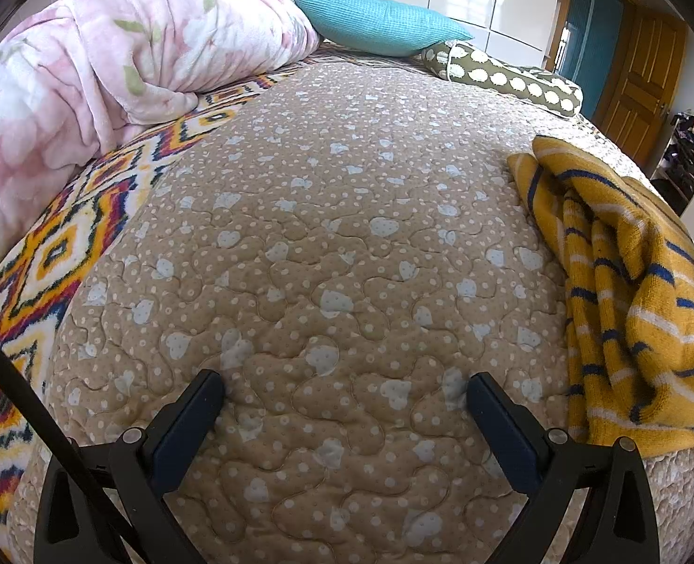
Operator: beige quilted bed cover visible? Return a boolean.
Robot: true
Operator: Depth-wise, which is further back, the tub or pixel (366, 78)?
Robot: no tub visible
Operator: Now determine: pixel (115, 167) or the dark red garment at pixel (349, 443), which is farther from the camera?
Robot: not found
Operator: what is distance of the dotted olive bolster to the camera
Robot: 46.9cm
